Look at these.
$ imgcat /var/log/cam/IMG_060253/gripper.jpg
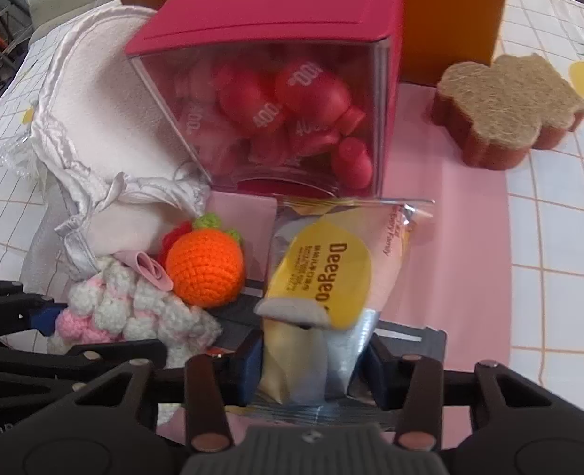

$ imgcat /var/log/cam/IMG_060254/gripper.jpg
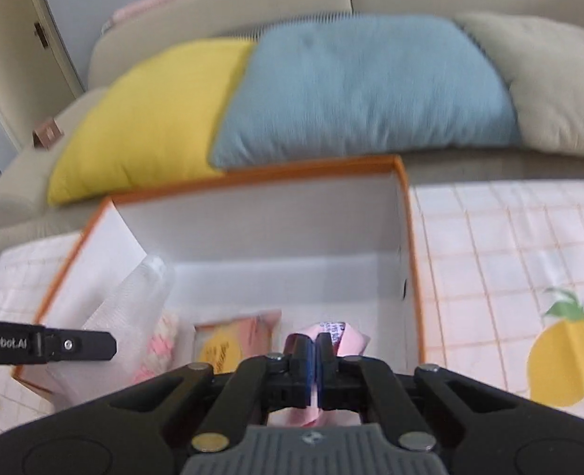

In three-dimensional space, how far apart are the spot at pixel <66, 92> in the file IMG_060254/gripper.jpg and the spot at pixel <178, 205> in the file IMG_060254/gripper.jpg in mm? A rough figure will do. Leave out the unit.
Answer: 2852
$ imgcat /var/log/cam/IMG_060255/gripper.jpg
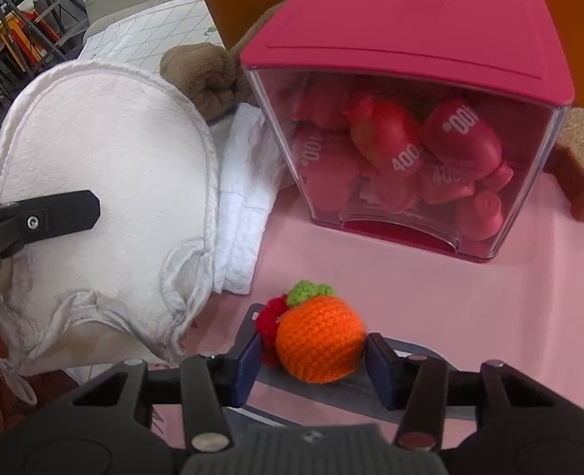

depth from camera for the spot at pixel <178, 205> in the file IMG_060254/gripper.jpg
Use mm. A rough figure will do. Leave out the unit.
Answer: 329
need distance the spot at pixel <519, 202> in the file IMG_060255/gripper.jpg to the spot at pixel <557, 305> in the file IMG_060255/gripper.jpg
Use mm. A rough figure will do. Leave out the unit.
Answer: 73
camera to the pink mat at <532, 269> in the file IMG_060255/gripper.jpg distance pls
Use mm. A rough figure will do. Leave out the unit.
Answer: 162
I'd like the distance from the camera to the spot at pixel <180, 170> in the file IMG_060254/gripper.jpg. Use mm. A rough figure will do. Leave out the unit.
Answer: 472
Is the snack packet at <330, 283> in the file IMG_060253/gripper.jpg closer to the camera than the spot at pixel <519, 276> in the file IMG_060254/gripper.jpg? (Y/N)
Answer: Y
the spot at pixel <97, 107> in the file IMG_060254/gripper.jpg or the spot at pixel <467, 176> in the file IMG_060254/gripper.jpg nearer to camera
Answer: spot at pixel <467, 176> in the file IMG_060254/gripper.jpg
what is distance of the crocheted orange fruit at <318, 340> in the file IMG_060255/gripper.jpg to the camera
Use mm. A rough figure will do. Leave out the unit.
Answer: 143
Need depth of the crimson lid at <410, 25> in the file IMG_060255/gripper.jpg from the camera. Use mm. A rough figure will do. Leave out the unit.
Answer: 106
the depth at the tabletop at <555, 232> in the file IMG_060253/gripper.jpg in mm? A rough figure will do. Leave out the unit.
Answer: 174
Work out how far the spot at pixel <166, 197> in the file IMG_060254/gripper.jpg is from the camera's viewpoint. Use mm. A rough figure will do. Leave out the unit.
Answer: 325
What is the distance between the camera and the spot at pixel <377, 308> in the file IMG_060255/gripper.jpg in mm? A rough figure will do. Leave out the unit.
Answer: 178
